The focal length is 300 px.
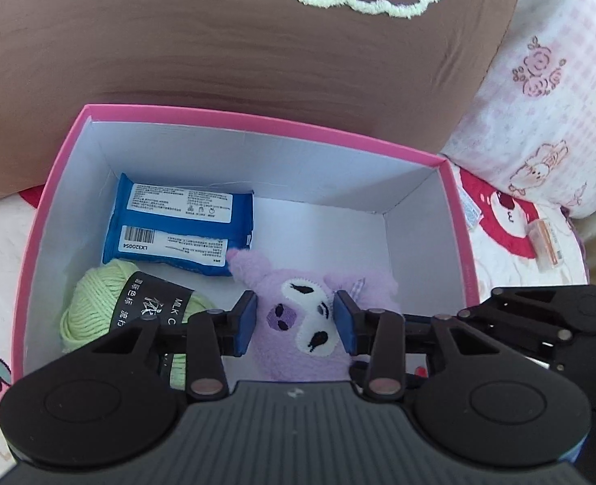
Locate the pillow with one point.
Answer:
[543,110]

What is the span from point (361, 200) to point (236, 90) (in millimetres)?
154

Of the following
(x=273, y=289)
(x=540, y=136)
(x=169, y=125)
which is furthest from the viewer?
(x=540, y=136)

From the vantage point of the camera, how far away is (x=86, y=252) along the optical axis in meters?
0.19

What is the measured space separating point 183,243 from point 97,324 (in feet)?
0.33

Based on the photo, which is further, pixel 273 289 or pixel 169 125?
pixel 169 125

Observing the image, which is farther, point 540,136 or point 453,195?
point 540,136

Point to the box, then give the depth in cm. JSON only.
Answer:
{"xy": [450, 205], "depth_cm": 21.6}

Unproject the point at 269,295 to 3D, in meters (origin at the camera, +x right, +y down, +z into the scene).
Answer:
(-0.013, 0.025, 0.140)

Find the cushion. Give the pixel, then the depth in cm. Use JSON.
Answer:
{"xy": [250, 58], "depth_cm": 18.6}

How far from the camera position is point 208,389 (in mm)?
62

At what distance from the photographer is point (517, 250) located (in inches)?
14.85

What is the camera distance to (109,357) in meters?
0.06

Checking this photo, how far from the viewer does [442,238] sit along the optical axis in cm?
22.3

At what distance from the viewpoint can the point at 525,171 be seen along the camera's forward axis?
368 millimetres

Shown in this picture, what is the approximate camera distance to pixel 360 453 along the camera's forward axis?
4.4 cm

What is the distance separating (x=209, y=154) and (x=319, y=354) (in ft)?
0.53

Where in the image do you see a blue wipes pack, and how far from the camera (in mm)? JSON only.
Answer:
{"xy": [181, 224], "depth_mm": 233}

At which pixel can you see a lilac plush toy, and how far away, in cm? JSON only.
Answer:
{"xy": [311, 322], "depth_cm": 13.8}

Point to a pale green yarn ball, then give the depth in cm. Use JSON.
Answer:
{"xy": [91, 301], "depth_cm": 15.0}

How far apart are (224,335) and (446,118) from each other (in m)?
0.30

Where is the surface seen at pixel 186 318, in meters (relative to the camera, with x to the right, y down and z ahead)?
(-0.065, 0.045, 0.167)

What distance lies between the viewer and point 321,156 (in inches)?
8.80
